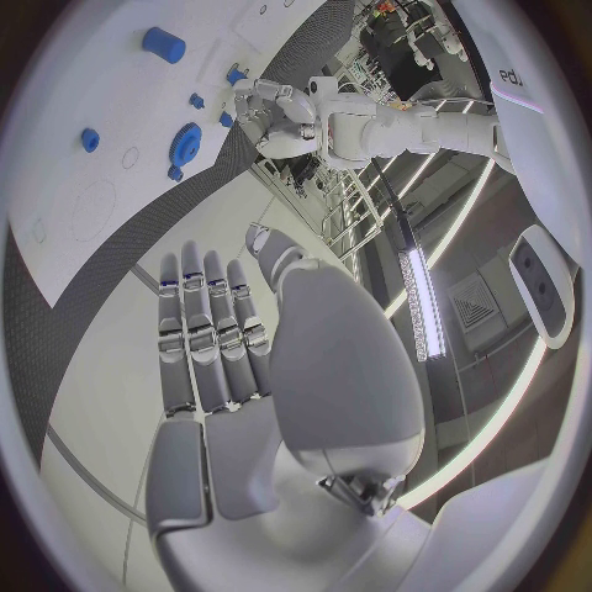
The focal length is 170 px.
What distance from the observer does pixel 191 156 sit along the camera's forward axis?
215mm

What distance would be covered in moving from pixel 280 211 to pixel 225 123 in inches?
46.03

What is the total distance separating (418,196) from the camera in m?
2.74

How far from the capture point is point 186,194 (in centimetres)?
35.3

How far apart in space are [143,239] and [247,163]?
0.56 metres

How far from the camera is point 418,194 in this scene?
273.3cm

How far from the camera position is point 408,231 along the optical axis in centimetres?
62.2

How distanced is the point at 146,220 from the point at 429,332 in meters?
0.88

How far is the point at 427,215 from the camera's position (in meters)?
2.62

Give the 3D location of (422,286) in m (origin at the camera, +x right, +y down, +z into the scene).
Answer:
(0.533, -0.031, 0.553)

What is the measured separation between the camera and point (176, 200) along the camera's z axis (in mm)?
325

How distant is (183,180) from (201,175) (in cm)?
9.2

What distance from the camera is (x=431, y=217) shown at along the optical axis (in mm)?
2493

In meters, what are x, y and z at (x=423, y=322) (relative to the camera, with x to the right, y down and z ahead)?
(0.515, 0.081, 0.525)

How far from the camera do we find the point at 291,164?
1.97 m

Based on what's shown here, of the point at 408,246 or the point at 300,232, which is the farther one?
the point at 300,232

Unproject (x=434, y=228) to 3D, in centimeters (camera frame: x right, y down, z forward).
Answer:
(268.5, -100.5, 233.3)

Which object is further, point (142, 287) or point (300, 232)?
point (300, 232)

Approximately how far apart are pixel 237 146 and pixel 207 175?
121 millimetres

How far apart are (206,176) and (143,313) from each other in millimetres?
578
